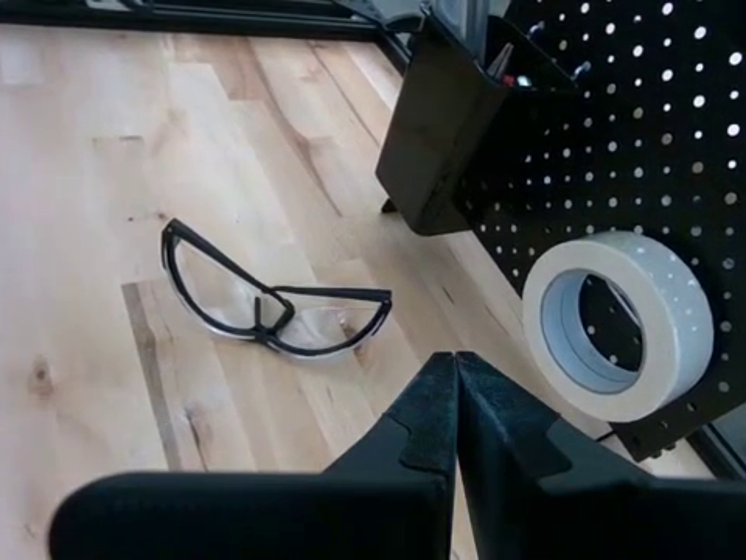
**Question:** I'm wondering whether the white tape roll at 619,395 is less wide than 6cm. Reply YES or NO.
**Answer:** NO.

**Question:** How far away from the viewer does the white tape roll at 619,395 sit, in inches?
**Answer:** 12in.

